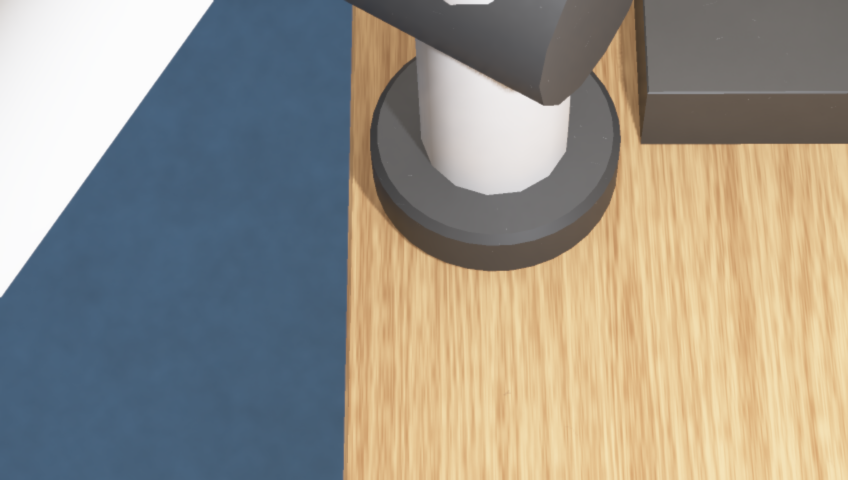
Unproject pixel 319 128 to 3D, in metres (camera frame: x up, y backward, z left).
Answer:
(0.121, -2.044, 0.113)

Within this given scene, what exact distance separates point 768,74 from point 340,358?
1034mm

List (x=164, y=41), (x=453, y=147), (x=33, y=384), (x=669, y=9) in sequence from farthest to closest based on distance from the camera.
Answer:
(x=33, y=384) > (x=669, y=9) > (x=453, y=147) > (x=164, y=41)

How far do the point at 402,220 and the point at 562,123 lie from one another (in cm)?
9.5

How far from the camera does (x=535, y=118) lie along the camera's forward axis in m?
0.868

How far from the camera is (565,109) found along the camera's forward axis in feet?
2.923

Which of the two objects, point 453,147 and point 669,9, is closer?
point 453,147

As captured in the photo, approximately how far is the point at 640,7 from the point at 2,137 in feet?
1.799

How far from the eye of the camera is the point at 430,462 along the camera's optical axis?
2.923 feet

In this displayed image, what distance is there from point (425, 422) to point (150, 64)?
1.395 ft

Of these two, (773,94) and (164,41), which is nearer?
(164,41)

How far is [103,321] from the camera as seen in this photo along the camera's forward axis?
6.366ft

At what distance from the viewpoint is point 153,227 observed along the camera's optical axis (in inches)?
78.41

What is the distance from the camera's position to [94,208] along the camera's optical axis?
78.94 inches

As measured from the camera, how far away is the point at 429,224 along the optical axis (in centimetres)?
91.5

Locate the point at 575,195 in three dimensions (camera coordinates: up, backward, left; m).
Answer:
(0.022, -0.918, -0.074)

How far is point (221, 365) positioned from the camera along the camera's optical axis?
1912mm

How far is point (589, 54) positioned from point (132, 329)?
118.8cm

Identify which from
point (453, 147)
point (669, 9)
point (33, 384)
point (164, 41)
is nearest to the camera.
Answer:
point (164, 41)

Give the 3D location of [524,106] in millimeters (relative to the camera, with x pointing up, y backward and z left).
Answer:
(60, -853, -46)

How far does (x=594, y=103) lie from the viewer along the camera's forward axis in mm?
943

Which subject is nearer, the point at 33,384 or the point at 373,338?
the point at 373,338

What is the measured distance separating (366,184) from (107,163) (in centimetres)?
111.3
